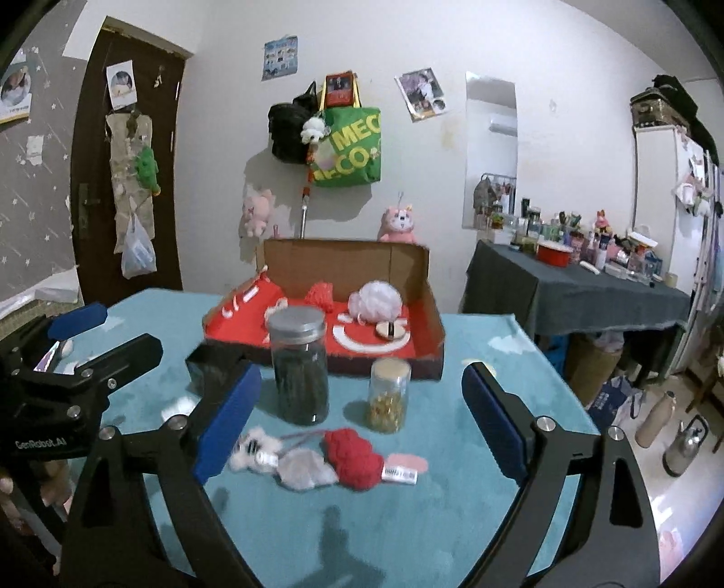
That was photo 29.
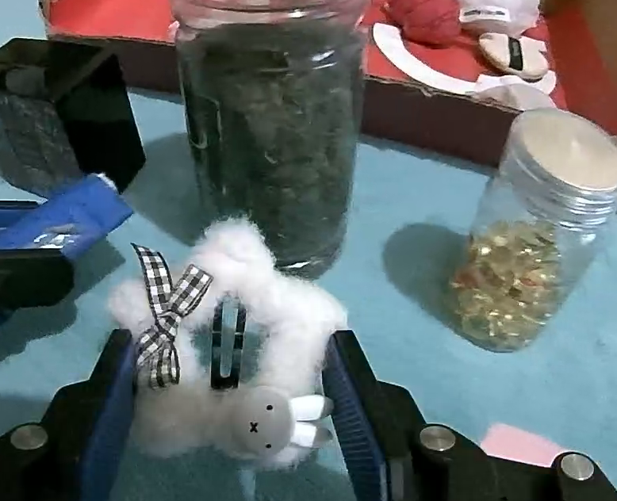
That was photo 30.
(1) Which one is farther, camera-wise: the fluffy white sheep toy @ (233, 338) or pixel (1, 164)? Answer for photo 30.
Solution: Looks like pixel (1, 164).
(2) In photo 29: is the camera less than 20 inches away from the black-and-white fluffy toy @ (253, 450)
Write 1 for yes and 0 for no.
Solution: 1
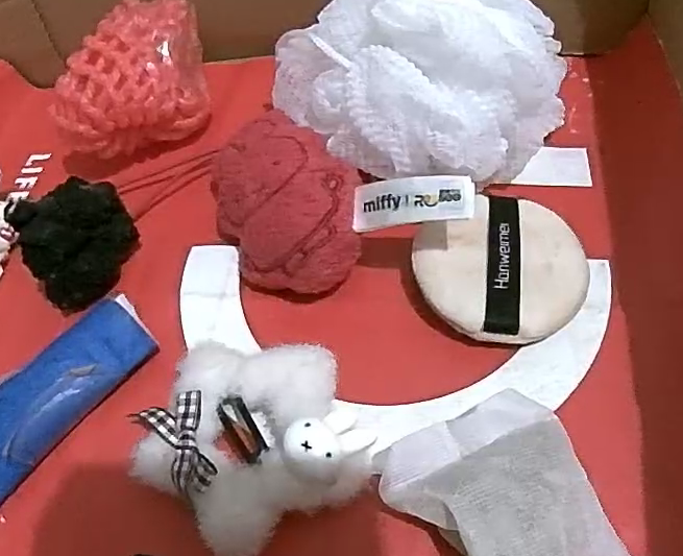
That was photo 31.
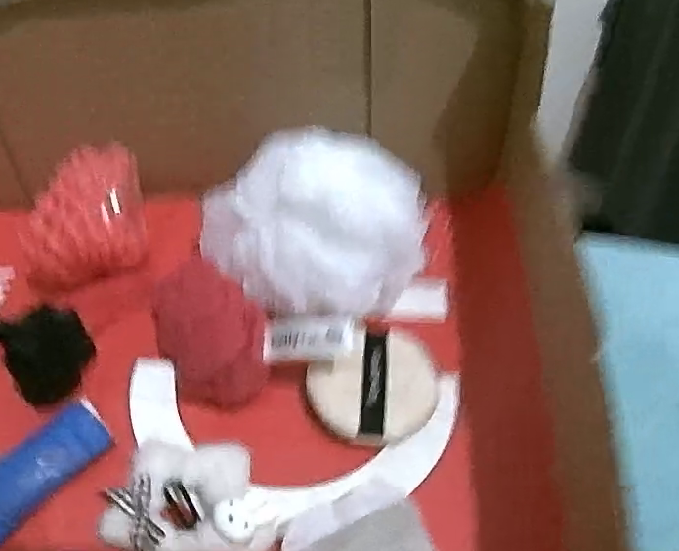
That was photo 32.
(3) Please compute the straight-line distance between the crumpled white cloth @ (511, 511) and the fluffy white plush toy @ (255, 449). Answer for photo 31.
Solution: approx 2.5 inches
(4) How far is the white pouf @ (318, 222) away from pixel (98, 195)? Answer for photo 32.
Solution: About 4.2 inches, straight-line.
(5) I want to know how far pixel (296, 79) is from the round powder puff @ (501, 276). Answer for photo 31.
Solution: About 3.9 inches apart.
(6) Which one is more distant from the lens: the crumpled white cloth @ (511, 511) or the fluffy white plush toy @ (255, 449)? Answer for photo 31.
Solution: Looks like the fluffy white plush toy.
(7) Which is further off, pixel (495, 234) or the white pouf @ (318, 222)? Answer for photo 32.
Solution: That would be pixel (495, 234).
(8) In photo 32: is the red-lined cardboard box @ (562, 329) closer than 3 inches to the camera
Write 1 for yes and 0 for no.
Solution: 0
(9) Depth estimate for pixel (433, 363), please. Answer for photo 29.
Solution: 13.6 inches.
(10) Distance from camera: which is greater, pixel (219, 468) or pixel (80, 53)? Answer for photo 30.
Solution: Pixel (80, 53) is more distant.
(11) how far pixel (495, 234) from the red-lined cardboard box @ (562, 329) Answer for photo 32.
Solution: The distance is about 3.7 inches.
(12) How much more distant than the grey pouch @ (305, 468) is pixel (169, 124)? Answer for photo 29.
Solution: That's about 39.6 inches.
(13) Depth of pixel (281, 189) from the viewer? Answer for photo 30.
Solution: Pixel (281, 189) sits about 5.8 inches away.
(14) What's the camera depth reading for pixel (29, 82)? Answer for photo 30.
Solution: It's 6.3 inches away.
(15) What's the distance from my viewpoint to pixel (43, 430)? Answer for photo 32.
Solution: Looks like 8.2 inches.
